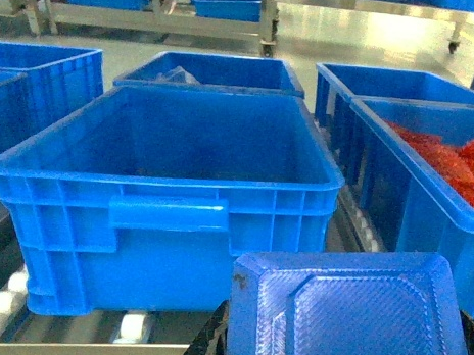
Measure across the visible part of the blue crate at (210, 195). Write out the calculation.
True size ≈ 29.3 cm
Opposite edges: (5, 204), (337, 191)
Size in pixels = √((337 - 5)² + (204 - 191)²) = 332 px
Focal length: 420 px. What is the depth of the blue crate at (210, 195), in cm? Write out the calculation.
Distance from the camera = focal length × true size / size in pixels = 420 × 29.3 / 332 = 37.1 cm
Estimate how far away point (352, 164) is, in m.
0.775
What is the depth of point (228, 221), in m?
0.372
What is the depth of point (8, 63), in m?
1.094
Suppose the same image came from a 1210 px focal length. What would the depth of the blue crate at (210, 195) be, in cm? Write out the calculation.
Distance from the camera = focal length × true size / size in pixels = 1210 × 29.3 / 332 = 106.8 cm
